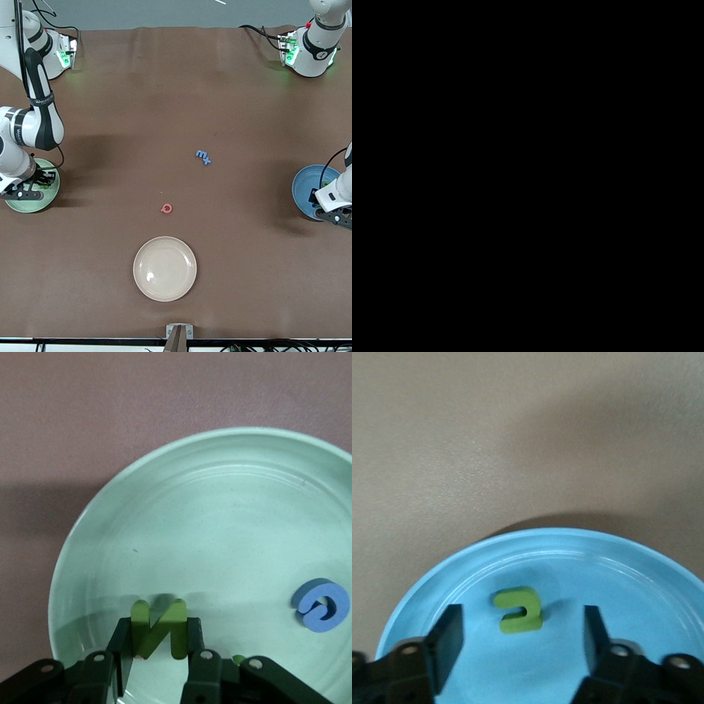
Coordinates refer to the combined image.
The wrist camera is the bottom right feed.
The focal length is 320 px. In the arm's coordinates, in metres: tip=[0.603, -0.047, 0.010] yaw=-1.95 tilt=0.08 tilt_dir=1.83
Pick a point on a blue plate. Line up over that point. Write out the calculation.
Blue plate: pixel (670, 591)
Going straight down, the gripper lands at: (524, 622)
Gap right in the image ~ 0.076 m
Gap up in the image ~ 0.020 m
Image right, in the arm's axes = (cos(yaw), sin(yaw)) = (cos(-1.95), sin(-1.95)) = (-0.370, -0.929)
Image up, in the arm's axes = (-sin(yaw), cos(yaw)) = (0.929, -0.370)
Move = gap right * image right + gap up * image up = 0.076 * (-0.370, -0.929) + 0.020 * (0.929, -0.370) = (-0.010, -0.078) m
New position = tip + move = (0.603, -0.047) + (-0.010, -0.078) = (0.593, -0.125) m
Length of the move = sqrt((-0.010)**2 + (-0.078)**2) = 0.079 m
Lined up to begin with (within 0.02 m)? 0.079 >= 0.02, so no
